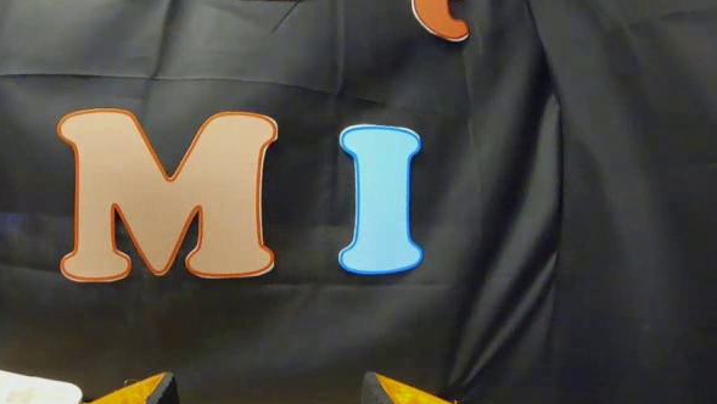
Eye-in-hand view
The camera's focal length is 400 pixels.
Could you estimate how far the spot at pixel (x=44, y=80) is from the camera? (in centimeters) The depth is 43.9 centimeters.
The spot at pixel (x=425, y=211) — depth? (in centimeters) The depth is 72.5 centimeters.
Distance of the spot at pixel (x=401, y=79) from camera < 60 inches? Yes.
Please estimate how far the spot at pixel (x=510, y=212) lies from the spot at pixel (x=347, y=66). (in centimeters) The distance is about 46.5 centimeters.
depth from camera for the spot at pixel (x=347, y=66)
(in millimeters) The camera is 672 millimeters from the spot at pixel (x=347, y=66).
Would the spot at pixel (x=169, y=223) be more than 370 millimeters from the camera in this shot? Yes.
